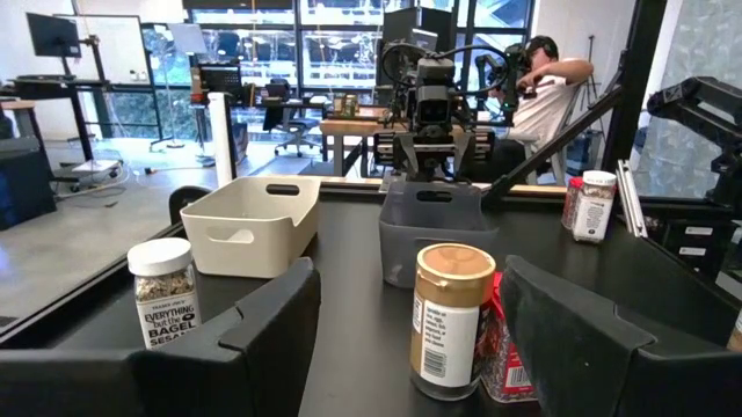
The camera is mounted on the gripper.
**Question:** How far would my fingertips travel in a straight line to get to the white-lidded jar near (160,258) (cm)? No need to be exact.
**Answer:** 30

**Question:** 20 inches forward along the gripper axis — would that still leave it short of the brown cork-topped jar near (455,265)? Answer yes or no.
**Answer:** No.

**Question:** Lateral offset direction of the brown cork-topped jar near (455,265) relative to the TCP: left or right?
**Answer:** right

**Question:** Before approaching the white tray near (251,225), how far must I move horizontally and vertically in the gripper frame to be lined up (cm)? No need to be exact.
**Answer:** left 16, down 12

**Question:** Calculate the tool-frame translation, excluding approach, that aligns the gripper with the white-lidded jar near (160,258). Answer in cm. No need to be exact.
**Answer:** left 20, down 9

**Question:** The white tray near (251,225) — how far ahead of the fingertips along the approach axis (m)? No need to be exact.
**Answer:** 0.33

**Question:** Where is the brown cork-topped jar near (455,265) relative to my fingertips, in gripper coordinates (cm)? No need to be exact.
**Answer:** right 5, down 8, forward 17

